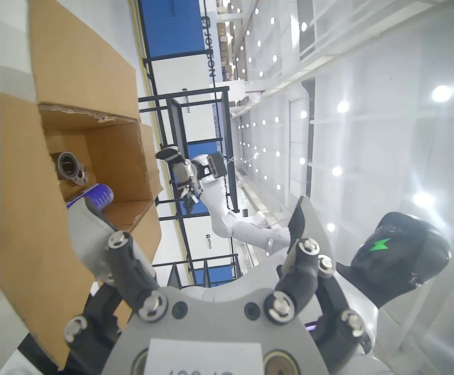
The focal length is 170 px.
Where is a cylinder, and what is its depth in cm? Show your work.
Position in the image: (69, 167)
Edge pixels: (61, 152), (71, 179)
Size in pixels = sqrt((71 - 61)^2 + (179 - 152)^2) = 29 px
Real size: about 5.8 cm
Distance from the camera = focal length * real size / size in pixels = 170 * 5.8 / 29 = 34.0 cm
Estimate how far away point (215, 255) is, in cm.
362.0
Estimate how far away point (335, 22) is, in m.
3.23
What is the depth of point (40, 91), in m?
0.16
